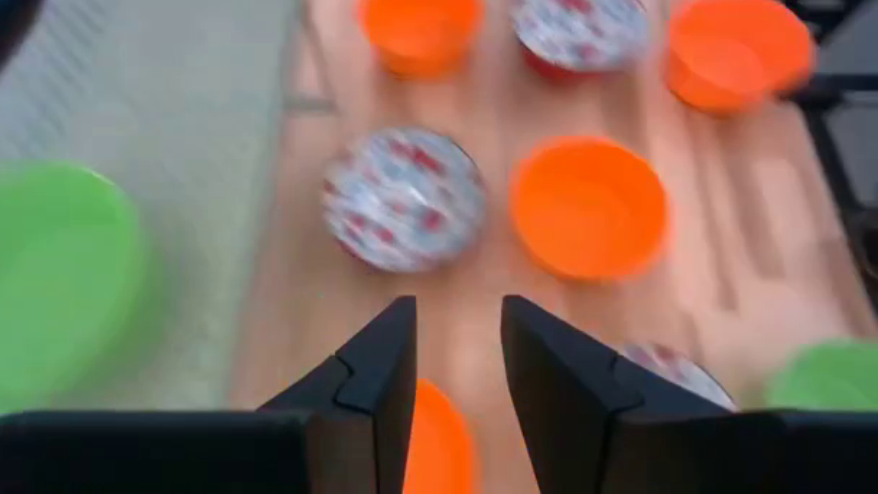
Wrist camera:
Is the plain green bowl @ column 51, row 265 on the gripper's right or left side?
Left
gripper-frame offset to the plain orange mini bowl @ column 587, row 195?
Right: 13.2 centimetres, down: 4.6 centimetres, forward: 29.1 centimetres
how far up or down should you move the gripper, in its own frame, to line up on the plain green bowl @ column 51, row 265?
Down: 4.4 centimetres
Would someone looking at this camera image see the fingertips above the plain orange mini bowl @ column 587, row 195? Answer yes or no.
No
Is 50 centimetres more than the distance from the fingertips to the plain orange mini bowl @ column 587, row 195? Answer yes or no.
Yes
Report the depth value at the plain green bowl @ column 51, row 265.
25.2 centimetres
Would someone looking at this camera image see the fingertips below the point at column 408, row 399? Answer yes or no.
No
